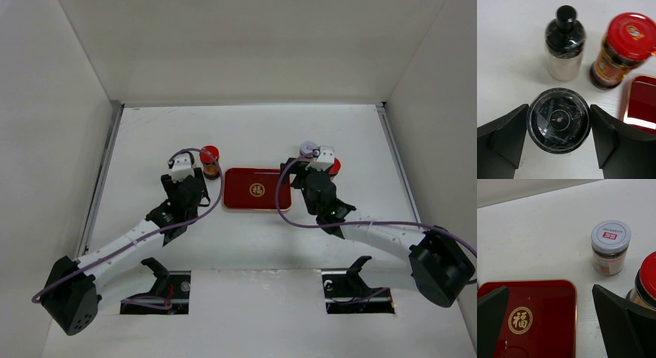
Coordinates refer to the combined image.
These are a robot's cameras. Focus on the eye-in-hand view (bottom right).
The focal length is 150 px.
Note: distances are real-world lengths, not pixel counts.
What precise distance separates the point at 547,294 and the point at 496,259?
0.19 m

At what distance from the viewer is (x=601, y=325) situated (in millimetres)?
125

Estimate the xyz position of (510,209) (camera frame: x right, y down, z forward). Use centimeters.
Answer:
(-19.5, -20.7, 49.5)

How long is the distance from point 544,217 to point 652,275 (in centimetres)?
35.5

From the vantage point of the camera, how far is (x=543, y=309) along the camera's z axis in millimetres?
299

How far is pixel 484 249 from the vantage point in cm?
42.5

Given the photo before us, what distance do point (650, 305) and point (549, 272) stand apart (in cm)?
21.8

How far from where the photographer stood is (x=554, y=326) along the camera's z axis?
0.28 metres

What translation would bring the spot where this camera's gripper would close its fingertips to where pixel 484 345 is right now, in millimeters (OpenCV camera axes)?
(-38, 31, -55)

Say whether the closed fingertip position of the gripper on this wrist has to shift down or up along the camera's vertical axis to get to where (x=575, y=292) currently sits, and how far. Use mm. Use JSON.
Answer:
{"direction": "down", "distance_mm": 26}

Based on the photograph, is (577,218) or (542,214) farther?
(542,214)

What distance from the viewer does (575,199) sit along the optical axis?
44.5 cm

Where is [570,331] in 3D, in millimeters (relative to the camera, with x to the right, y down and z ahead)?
(8, 116, 269)

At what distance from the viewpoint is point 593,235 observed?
0.25 m

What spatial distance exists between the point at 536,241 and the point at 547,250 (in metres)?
0.05

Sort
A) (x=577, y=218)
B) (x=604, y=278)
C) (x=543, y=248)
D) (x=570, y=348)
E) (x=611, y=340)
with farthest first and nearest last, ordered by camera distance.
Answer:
1. (x=577, y=218)
2. (x=543, y=248)
3. (x=604, y=278)
4. (x=570, y=348)
5. (x=611, y=340)

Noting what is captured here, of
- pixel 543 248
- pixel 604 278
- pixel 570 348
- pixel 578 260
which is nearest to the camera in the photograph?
pixel 570 348

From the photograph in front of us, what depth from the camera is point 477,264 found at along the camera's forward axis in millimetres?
402

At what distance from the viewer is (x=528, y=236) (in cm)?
41.3

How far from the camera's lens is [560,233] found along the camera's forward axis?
0.39 meters

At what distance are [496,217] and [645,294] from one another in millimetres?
502

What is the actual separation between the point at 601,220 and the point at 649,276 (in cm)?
26.4

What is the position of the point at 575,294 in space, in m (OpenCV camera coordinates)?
(0.017, 0.049, 0.282)

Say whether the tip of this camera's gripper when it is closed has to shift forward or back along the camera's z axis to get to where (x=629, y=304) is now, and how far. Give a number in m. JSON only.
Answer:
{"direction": "back", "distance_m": 0.053}

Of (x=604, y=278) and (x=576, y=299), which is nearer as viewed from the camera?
(x=576, y=299)

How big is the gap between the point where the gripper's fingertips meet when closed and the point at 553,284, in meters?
0.17
